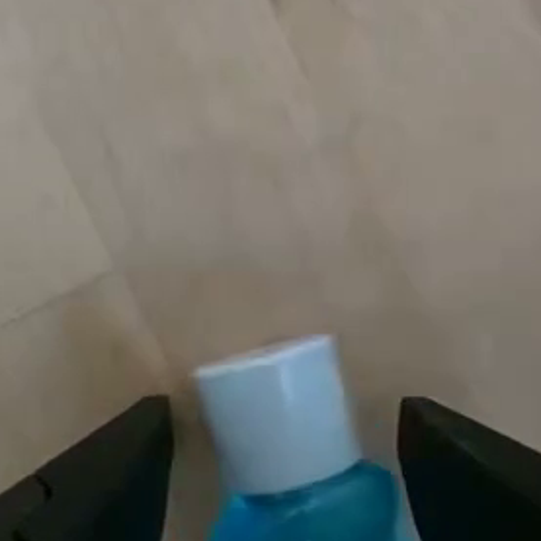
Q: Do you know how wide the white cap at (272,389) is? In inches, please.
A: 0.8 in
